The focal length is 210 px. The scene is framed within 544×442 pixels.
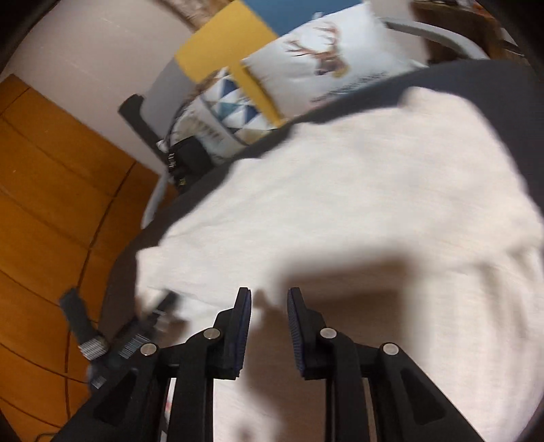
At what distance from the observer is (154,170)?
1.428m

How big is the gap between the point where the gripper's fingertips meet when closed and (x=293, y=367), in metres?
0.062

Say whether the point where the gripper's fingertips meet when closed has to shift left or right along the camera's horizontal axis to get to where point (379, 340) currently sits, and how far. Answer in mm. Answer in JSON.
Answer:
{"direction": "right", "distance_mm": 69}

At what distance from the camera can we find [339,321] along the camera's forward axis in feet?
0.421

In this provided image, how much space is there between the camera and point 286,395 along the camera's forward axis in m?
0.123

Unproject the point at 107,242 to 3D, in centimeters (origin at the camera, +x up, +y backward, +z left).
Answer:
(-3.3, -101.2, 98.3)

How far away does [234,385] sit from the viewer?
5.92 inches

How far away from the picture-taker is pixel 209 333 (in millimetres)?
79

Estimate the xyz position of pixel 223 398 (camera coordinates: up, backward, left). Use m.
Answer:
(-0.148, -0.148, 0.041)

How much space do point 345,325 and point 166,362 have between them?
0.361 feet

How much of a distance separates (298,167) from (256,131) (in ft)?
1.907

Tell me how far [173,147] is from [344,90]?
2.264 feet

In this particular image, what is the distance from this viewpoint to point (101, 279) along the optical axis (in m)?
0.918

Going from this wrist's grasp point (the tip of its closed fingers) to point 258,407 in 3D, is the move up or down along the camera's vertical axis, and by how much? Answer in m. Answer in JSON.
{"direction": "down", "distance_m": 0.099}

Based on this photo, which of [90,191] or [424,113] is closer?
[424,113]

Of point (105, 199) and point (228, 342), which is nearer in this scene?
point (228, 342)

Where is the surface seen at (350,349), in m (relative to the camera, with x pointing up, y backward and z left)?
(-0.042, -0.066, -0.030)

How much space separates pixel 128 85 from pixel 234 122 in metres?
0.901

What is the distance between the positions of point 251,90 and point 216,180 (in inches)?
20.69

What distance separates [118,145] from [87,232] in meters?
0.730

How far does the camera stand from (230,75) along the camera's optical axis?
0.578 meters

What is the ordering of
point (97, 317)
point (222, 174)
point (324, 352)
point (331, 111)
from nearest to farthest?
point (324, 352) → point (331, 111) → point (222, 174) → point (97, 317)

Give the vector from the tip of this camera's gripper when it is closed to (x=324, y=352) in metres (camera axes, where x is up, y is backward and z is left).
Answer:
(-0.009, 0.057, -0.021)

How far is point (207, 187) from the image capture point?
389 mm

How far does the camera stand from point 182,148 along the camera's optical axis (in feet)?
2.259

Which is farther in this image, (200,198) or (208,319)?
(200,198)

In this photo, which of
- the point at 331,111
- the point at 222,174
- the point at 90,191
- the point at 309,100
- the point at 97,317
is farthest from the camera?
the point at 90,191
